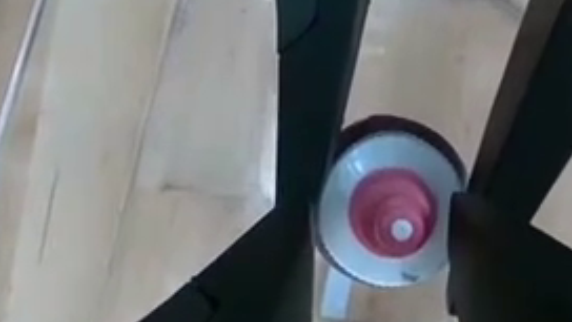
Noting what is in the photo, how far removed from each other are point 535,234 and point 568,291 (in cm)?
1.7

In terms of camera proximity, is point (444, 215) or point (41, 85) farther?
point (41, 85)

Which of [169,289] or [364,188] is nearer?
[364,188]

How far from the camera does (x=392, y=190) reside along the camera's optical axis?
0.363 feet

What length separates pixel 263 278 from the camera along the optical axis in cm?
7.7

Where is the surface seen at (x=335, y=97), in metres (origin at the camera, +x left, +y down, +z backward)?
(-0.008, -0.010, -0.109)

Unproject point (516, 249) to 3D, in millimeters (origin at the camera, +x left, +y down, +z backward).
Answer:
(-28, 11, -82)

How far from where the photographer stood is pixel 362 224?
0.368ft

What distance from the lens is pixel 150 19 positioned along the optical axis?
0.280 m

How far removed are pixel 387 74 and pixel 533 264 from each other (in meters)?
0.192

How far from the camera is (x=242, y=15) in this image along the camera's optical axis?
0.274 m

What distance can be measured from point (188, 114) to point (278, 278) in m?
0.202

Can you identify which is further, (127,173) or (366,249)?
(127,173)

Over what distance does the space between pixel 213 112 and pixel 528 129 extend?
18.0cm

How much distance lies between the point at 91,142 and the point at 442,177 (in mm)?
194

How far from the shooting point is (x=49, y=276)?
275 mm

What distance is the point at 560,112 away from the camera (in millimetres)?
103

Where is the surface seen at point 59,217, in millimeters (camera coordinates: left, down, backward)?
(88, 22, -277)

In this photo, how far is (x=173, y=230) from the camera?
270 millimetres

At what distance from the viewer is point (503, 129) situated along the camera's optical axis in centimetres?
10.9

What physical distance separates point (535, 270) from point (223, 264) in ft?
0.116
